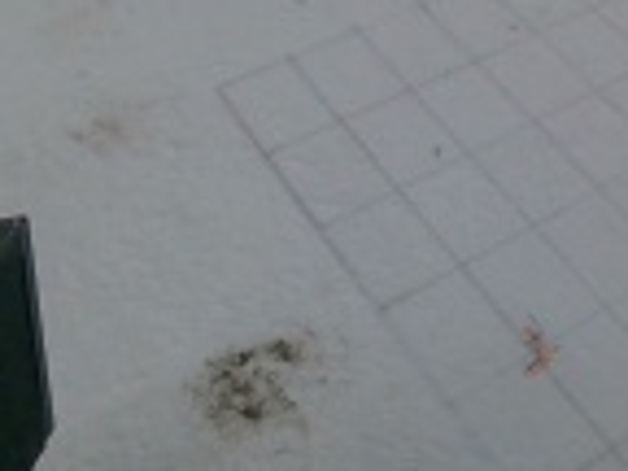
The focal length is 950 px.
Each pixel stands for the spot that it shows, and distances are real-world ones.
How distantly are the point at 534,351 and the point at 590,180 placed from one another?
0.05m

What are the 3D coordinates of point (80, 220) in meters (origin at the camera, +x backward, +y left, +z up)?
(-0.203, 0.048, 0.003)

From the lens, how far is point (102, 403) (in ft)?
0.59

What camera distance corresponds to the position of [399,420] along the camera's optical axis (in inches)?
6.91

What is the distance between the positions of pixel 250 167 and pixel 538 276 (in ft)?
0.22

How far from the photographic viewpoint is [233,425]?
0.17 metres

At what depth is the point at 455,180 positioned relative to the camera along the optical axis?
20.9cm

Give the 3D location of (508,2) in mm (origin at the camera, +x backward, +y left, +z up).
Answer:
(-245, -52, 62)

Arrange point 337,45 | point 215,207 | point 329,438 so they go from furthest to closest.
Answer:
point 337,45, point 215,207, point 329,438

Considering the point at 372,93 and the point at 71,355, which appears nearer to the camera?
the point at 71,355

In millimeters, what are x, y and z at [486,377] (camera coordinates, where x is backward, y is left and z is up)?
(-180, -33, -27)

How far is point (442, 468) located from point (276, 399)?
3.3 centimetres

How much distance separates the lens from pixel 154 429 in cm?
17.5

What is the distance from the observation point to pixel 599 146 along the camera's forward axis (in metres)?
0.21

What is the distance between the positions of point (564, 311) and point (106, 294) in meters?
0.09

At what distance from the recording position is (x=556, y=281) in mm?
193

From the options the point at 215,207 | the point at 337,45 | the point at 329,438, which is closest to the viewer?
the point at 329,438

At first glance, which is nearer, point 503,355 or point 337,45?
point 503,355

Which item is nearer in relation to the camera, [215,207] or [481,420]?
[481,420]

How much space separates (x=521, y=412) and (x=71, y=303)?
0.294 feet

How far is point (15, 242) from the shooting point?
9.4 cm

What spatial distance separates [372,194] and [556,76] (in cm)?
5.9

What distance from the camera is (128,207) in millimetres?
205
